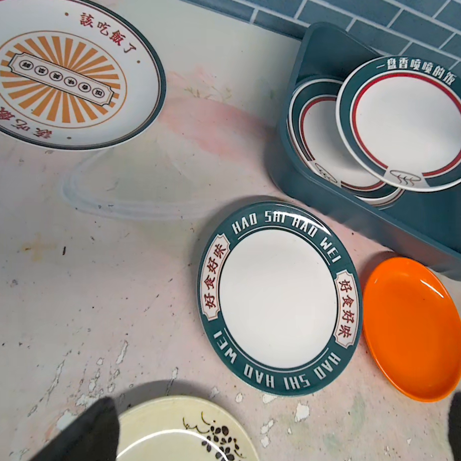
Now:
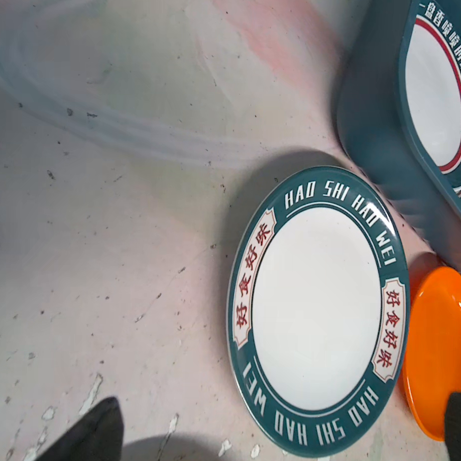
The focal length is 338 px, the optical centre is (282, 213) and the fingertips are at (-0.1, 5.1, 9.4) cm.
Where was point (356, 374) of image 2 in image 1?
[320, 344]
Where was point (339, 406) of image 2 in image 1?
[305, 366]
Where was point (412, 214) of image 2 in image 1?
[349, 223]
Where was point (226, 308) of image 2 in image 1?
[197, 297]
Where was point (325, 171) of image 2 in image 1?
[260, 205]
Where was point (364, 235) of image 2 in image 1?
[310, 243]
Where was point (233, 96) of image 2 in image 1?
[192, 177]
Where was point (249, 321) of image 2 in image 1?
[218, 305]
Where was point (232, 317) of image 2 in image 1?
[201, 301]
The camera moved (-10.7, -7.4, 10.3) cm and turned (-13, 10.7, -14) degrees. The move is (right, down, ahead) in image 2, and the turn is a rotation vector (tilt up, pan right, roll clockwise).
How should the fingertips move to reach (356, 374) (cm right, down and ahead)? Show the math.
Match in image 1: (320, 344)
Lens distortion: small
Corrected for the turn = (320, 344) rotated by (13, -10.7, 14) degrees = (235, 260)
Shift in x = 235 - 356 = -121 px
Pixels from centre = 235 - 282 = -47 px
Depth = (focal length * move right - pixels from centre * move ahead) / shift = (338 * (-10.7) - (-47) * 10.3) / (-121) = (-3616.6 - (-484.1)) / (-121) = -3132.5 / (-121) = 25.9 cm
Right of the camera ~ 5.7 cm
Down from the camera ~ 11.5 cm
Offset = (right, down, depth) - fingertips = (5.7, 11.5, 25.9) - (-0.1, 5.1, 9.4) = (5.8, 6.4, 16.5) cm
Would the fingertips close on that exact spot? no
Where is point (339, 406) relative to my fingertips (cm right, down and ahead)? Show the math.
Match in image 1: (305, 366)
Lens distortion: small
Corrected for the turn = (305, 366) rotated by (13, -10.7, 14) degrees = (216, 276)
Shift in y = 276 - 406 = -130 px
Pixels from centre = 276 - 213 = 63 px
Depth = (focal length * move down - pixels from centre * move ahead) / shift = (338 * (-7.4) - 63 * 10.3) / (-130) = (-2501.2 - 648.9) / (-130) = -3150.1 / (-130) = 24.2 cm
Right of the camera ~ 4.1 cm
Down from the camera ~ 12.8 cm
Offset = (right, down, depth) - fingertips = (4.1, 12.8, 24.2) - (-0.1, 5.1, 9.4) = (4.2, 7.7, 14.8) cm
Would the fingertips close on that exact spot? no
